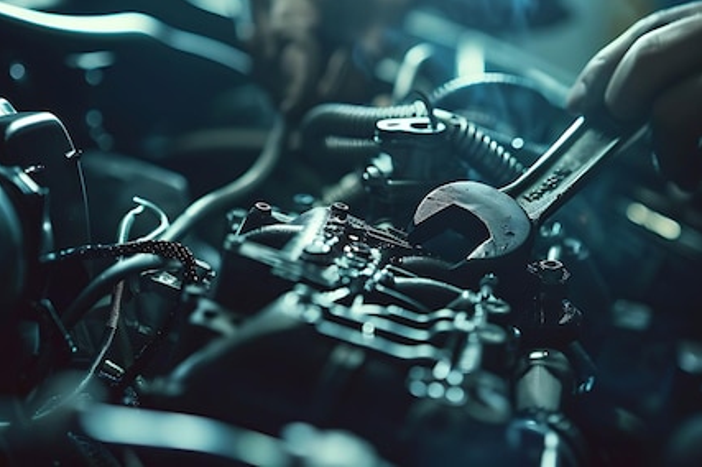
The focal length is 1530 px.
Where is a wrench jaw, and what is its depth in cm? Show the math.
Location: (472, 222)
Edges: (415, 211), (531, 235)
Size in pixels = √((531 − 415)² + (235 − 211)²) = 118 px
Physical size ≈ 4.6 cm
Distance from the camera = focal length × physical size / size in pixels = 1530 × 4.6 / 118 = 59.6 cm
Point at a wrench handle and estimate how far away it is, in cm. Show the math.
Location: (568, 166)
Edges: (518, 204), (645, 127)
Size in pixels = √((645 − 518)² + (204 − 127)²) = 149 px
Physical size ≈ 6.3 cm
Distance from the camera = focal length × physical size / size in pixels = 1530 × 6.3 / 149 = 64.7 cm
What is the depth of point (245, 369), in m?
0.49
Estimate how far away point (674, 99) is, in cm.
66.9
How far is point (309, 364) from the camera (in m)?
0.49
